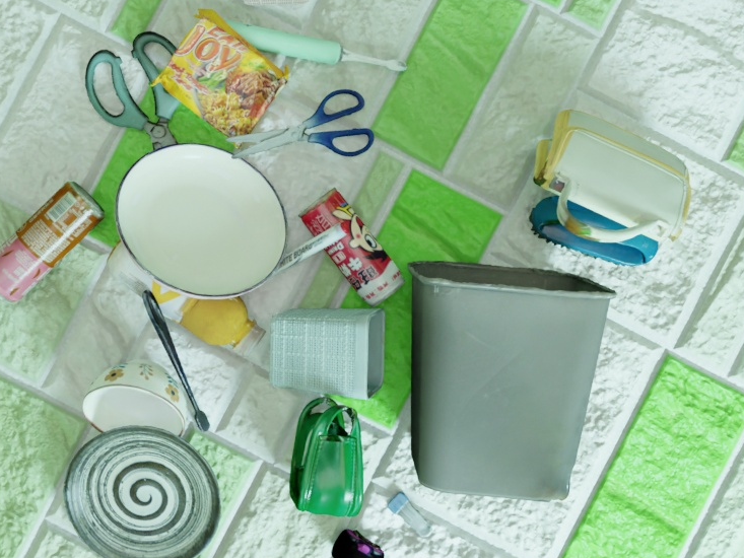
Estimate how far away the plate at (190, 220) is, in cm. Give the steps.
Edge pixels: (115, 220), (285, 220)
Real size parallel to the image plane ≈ 18.6 cm
Size in pixels = 285 − 115 = 170 px
Focal length ≈ 930 px
Distance = focal length × real size ÷ size in pixels = 930 × 18.6 ÷ 170 = 101.8 cm
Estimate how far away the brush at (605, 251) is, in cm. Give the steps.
Edge pixels: (531, 210), (653, 258)
Real size parallel to the image plane ≈ 14.5 cm
Size in pixels = √((653 − 531)² + (258 − 210)²) = 131 px
Distance = focal length × real size ÷ size in pixels = 930 × 14.5 ÷ 131 = 102.9 cm
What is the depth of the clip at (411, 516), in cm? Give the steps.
Edge pixels: (391, 497), (428, 534)
Real size parallel to the image plane ≈ 5.9 cm
Size in pixels = √((428 − 391)² + (534 − 497)²) = 52 px
Distance = focal length × real size ÷ size in pixels = 930 × 5.9 ÷ 52 = 105.5 cm
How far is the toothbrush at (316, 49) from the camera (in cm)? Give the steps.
Edge pixels: (236, 33), (405, 67)
Real size parallel to the image plane ≈ 19.6 cm
Size in pixels = √((405 − 236)² + (67 − 33)²) = 172 px
Distance = focal length × real size ÷ size in pixels = 930 × 19.6 ÷ 172 = 106.0 cm
